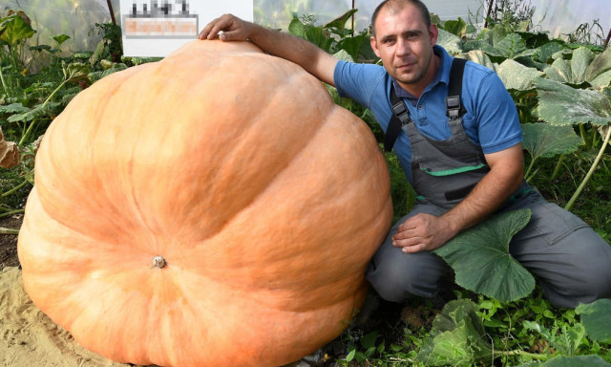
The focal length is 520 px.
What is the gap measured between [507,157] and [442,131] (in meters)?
0.29

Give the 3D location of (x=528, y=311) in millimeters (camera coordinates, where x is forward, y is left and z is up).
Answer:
(2111, -901, -515)

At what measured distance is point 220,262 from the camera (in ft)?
5.97

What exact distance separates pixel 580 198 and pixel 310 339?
2019mm

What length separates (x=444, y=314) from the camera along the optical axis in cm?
205

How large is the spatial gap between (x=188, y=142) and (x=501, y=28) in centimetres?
389

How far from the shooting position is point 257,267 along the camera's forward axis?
71.6 inches

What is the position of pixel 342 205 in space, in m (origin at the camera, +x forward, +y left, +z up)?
(1.88, -0.13, -0.08)

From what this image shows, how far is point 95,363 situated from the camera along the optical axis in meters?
2.12

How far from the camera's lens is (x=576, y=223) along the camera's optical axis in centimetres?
219

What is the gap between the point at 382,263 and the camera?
2059 mm

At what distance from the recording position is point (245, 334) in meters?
1.87

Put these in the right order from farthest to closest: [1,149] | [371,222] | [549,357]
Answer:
[1,149] → [371,222] → [549,357]

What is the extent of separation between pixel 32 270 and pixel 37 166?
0.42m

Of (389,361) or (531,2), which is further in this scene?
(531,2)

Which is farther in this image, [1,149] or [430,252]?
[1,149]

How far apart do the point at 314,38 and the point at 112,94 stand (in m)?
2.31

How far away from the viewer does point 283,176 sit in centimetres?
183

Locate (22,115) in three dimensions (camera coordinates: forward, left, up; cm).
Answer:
(355, 192, 46)

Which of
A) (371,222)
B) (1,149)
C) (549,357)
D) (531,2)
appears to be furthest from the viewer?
(531,2)

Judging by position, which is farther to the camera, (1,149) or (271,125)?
(1,149)

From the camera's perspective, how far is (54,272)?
2018 mm

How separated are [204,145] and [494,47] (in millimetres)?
3235
